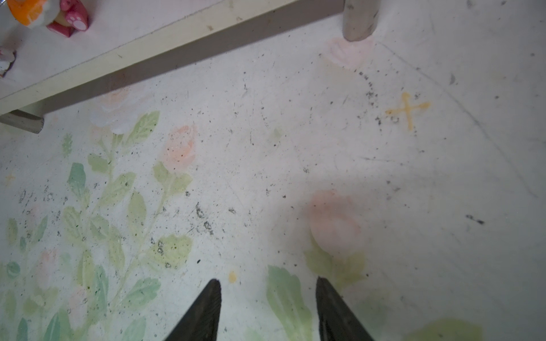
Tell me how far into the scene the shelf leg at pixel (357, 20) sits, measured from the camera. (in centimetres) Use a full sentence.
The shelf leg at pixel (357, 20) lies at roughly 14.1 centimetres from the camera.

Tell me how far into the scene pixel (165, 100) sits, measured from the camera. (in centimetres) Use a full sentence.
Pixel (165, 100) lies at roughly 21.7 centimetres from the camera.

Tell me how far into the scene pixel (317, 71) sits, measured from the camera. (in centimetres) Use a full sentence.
Pixel (317, 71) lies at roughly 16.1 centimetres from the camera.

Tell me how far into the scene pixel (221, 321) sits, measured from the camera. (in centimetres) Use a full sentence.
Pixel (221, 321) lies at roughly 14.8 centimetres from the camera.

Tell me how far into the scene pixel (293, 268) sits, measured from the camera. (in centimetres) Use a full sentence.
Pixel (293, 268) lies at roughly 13.8 centimetres from the camera.

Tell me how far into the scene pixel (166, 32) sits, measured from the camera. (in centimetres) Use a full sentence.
Pixel (166, 32) lies at roughly 13.8 centimetres from the camera.

